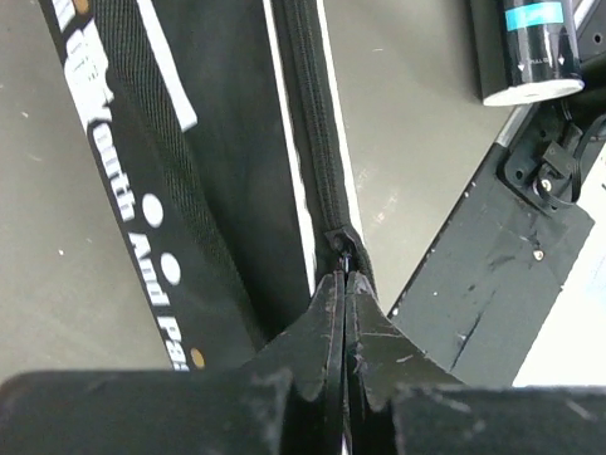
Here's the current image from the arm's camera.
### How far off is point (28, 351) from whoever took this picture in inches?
Around 11.1 inches

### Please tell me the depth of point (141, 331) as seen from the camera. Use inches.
Around 11.7 inches

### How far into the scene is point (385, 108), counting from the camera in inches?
Around 13.4 inches

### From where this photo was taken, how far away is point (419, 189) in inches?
Around 13.6 inches

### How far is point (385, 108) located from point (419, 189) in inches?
Around 2.4 inches

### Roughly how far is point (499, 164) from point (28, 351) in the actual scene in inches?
Around 13.1 inches

